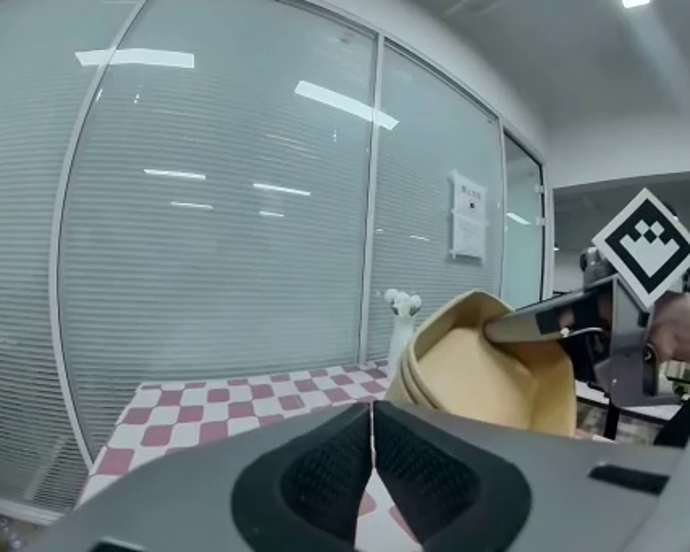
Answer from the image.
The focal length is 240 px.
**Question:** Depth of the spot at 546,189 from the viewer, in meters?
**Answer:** That's 1.858 meters.

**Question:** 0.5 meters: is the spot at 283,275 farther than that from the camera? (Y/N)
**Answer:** Y.

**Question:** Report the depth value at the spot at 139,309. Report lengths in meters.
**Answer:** Around 0.632 meters.

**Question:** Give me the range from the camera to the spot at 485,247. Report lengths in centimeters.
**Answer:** The depth is 135.3 centimeters.

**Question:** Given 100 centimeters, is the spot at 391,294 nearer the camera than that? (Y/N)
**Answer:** Y.

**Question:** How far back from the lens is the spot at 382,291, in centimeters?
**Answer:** That's 102.1 centimeters.

